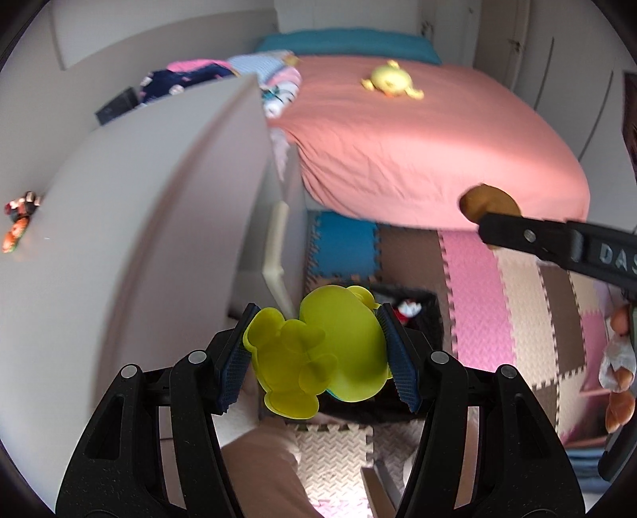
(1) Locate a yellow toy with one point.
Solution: [319, 355]
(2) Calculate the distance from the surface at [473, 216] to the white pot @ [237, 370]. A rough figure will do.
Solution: I'd need a view that shows the white pot, and this one doesn't.
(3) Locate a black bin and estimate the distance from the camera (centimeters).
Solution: [426, 315], 61 centimeters
